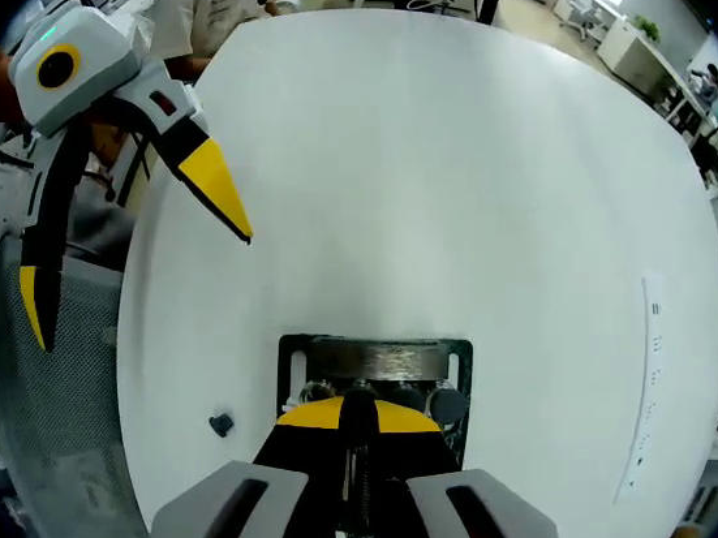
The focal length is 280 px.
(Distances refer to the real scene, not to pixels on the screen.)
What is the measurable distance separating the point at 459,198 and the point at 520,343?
0.427ft

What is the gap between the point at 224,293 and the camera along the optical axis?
201 mm

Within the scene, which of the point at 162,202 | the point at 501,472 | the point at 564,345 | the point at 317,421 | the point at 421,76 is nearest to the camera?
the point at 317,421

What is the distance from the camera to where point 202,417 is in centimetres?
17.6

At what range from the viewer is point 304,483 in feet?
0.164

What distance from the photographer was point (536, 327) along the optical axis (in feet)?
0.627

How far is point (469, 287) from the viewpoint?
0.658ft

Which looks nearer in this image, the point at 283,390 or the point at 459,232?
the point at 283,390

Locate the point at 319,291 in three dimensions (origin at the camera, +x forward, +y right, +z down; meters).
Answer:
(0.201, -0.029, 0.016)

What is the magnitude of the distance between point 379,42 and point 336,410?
410 millimetres

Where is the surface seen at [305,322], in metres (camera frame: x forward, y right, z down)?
(0.196, -0.039, 0.039)

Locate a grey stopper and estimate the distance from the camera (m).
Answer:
(447, 404), 0.121 m

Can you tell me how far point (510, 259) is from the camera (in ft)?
0.673

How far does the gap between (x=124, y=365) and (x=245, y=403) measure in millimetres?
142

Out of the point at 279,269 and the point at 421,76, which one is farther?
the point at 421,76

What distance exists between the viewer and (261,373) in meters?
0.186

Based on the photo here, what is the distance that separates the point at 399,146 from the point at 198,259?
0.669 ft

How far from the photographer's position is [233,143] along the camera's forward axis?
0.239 metres
